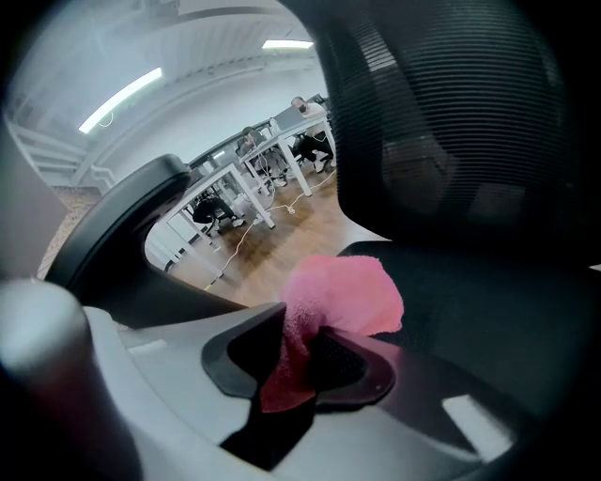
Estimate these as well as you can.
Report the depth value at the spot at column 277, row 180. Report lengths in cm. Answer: The camera is 242.6 cm from the spot at column 277, row 180.
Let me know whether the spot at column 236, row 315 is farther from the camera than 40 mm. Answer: yes
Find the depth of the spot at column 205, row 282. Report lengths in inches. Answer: Looks like 50.1 in.
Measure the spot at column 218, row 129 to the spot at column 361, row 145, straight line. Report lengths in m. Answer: Close to 3.528 m.
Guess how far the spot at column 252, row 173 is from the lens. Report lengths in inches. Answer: It's 87.2 in away.
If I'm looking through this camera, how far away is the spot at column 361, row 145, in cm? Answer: The camera is 11.2 cm from the spot at column 361, row 145.
